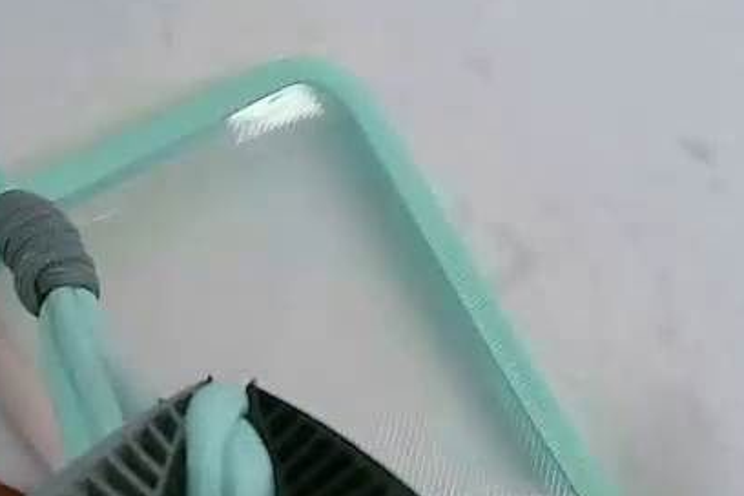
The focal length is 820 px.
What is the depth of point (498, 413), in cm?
24.7
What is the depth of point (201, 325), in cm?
25.1
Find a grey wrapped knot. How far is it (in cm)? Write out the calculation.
Location: (39, 237)
Opposite edges: (5, 265), (78, 231)
Apparent size = sqrt((78 - 5)**2 + (265 - 231)**2) = 81 px
Physical size ~ 1.6 cm
Depth = focal length * physical size / apparent size = 820 * 1.6 / 81 = 16.2 cm
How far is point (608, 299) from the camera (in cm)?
25.0
